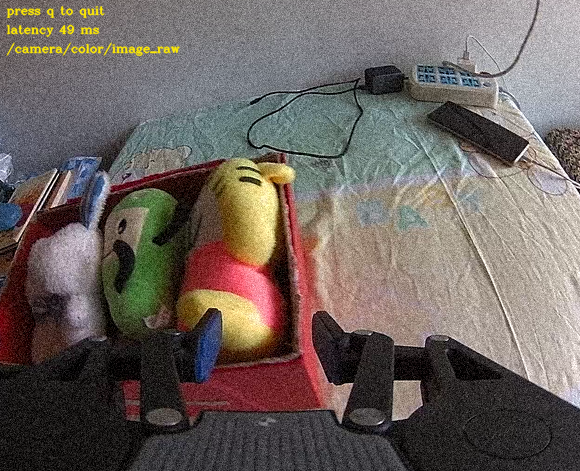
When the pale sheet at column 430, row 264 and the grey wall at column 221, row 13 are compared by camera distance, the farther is the grey wall.
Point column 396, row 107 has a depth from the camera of 542 mm.
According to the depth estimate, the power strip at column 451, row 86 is 507 mm from the camera.
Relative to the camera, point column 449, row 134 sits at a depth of 476 mm.
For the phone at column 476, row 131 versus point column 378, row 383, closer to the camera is point column 378, row 383.
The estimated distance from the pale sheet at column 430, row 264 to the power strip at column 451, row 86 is 351 mm.
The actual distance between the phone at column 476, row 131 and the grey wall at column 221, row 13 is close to 474 mm.
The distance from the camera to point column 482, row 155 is 434 mm.
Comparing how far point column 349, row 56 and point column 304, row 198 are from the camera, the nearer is point column 304, row 198.
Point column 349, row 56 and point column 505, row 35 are 342 mm apart.
